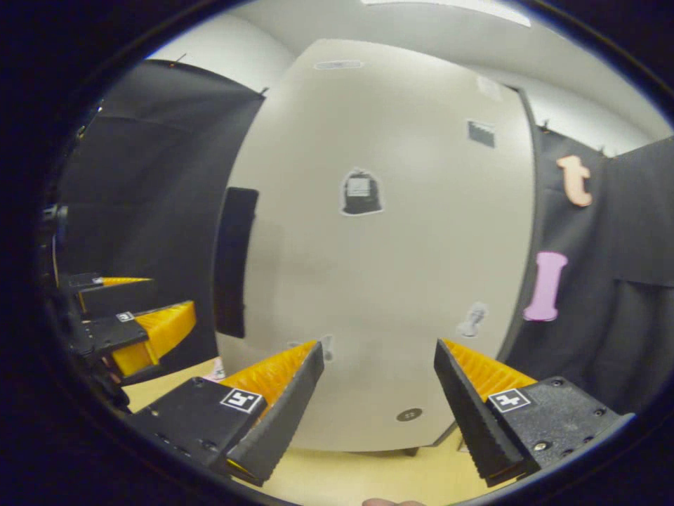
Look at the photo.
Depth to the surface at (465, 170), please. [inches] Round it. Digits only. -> 8
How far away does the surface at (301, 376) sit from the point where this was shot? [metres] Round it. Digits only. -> 0.10
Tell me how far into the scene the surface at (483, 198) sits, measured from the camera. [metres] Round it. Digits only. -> 0.20
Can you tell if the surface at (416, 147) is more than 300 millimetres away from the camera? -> no
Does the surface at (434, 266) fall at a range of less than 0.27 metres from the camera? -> yes
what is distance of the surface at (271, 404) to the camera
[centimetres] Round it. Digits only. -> 7
